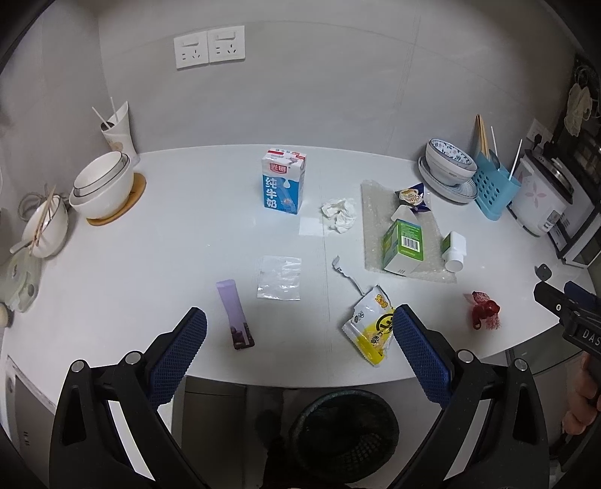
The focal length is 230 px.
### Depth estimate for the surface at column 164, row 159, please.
53 centimetres

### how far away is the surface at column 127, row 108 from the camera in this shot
40 centimetres

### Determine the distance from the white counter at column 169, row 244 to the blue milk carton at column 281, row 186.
22 centimetres

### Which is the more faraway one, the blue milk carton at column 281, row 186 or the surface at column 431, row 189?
the surface at column 431, row 189

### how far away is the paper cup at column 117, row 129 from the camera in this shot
40 centimetres

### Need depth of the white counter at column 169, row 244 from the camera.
36 centimetres

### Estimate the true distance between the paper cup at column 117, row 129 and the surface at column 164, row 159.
17 centimetres

